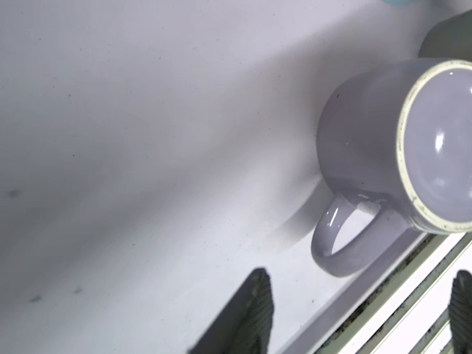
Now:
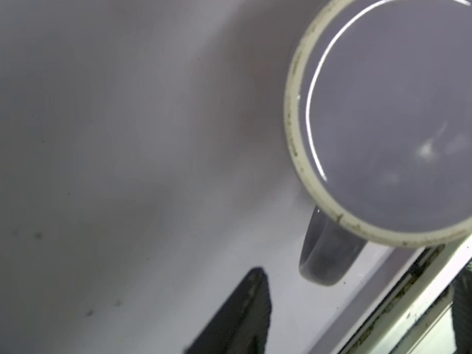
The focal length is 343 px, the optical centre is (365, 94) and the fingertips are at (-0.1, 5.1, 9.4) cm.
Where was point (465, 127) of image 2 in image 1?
out of view
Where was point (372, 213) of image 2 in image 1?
[428, 200]
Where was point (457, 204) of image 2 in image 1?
[470, 211]
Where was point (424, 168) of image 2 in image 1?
[457, 182]
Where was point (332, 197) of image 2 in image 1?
[411, 185]
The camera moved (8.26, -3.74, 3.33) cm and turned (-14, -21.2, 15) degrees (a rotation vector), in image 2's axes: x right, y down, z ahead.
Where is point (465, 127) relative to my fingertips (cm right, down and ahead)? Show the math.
Same point in image 1: out of view, so can't triangulate
Depth ≈ 9.8 cm
Right of the camera = (x - centre x) · depth / focal length = (465 - 365) · 9.8 / 343 = 2.9 cm
Down from the camera = (y - centre y) · depth / focal length = (127 - 94) · 9.8 / 343 = 0.9 cm
Offset = (right, down, depth) - fingertips = (2.9, 0.9, 9.8) - (-0.1, 5.1, 9.4) = (3.0, -4.2, 0.4) cm
If I closed now, would that point be between the fingertips? no
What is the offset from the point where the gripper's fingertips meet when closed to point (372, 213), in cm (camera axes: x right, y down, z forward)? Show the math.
Same point in image 1: (428, 200)
Lens distortion: small
With the camera's turn undone = (428, 200) rotated by (14, 21.2, -15) degrees = (588, 83)
Disparity in x = 588 - 372 = 216 px
Pixels from centre = 588 - 365 = 223 px
Depth = (focal length · move right - pixels from centre · move ahead) / disparity = (343 · 8.26 - 223 · 3.33) / 216 = (2833.18 - 742.59) / 216 = 2090.59 / 216 = 9.7 cm
Right of the camera ≈ 0.2 cm
Down from the camera ≈ 3.1 cm
Offset = (right, down, depth) - fingertips = (0.2, 3.1, 9.7) - (-0.1, 5.1, 9.4) = (0.3, -2.0, 0.3) cm
If I closed now, would that point be between the fingertips? maybe
